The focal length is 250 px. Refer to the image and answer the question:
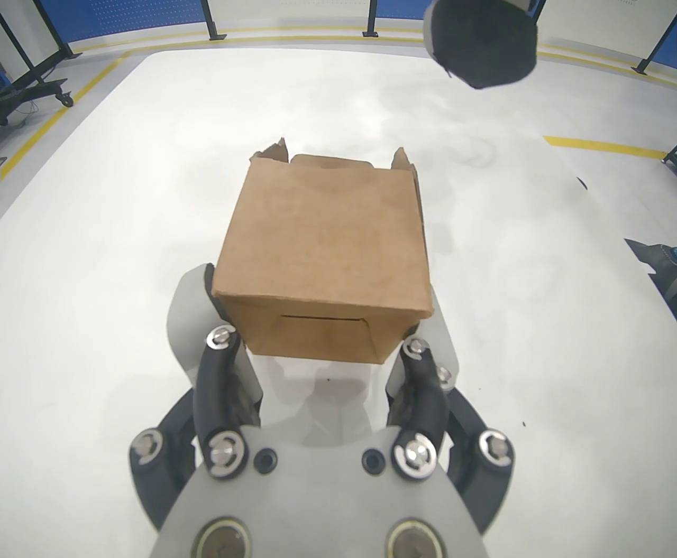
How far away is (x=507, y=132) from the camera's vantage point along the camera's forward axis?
0.311 metres

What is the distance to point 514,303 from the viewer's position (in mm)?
180

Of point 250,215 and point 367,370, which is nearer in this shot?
point 250,215

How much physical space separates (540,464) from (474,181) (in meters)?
0.243

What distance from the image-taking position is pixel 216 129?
28.6 cm

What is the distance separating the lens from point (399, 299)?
87mm

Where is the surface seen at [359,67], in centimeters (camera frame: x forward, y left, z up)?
(39.5, -5.9, 35.1)

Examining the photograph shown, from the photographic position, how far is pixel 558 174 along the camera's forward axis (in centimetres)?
26.9

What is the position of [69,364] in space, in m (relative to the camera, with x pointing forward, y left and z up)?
(0.146, 0.158, -0.050)

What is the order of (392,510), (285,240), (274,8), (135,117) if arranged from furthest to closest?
(274,8), (135,117), (285,240), (392,510)

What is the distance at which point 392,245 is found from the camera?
0.325ft

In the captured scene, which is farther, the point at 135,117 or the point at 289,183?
the point at 135,117

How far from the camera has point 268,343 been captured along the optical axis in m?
0.125

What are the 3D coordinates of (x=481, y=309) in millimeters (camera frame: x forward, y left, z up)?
(177, -112, -19)

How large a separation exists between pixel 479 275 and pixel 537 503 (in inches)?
5.58

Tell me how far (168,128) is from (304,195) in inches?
11.23

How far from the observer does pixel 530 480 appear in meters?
0.123

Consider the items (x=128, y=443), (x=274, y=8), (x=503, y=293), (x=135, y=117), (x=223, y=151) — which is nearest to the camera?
(x=128, y=443)

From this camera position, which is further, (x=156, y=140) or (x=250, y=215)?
(x=156, y=140)

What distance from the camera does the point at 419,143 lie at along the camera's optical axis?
286 millimetres

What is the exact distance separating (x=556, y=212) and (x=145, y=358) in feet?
1.198

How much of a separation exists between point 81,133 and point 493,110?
1.775ft

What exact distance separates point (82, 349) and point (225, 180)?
17.6 cm
